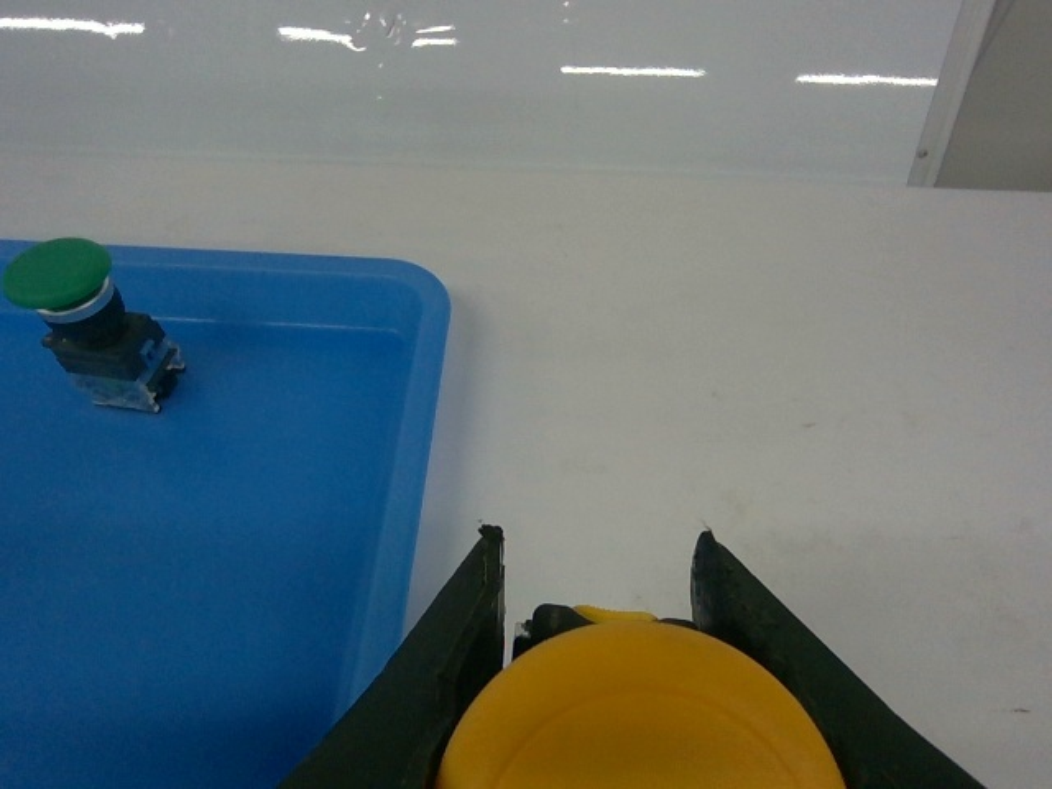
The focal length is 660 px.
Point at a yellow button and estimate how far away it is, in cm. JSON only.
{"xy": [615, 705], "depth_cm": 6.2}
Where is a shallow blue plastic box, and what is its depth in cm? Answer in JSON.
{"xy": [206, 554], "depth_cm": 26.6}
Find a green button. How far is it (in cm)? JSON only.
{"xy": [56, 275], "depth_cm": 25.0}
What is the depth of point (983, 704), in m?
0.24
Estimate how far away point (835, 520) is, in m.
0.29
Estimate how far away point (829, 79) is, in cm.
43.7
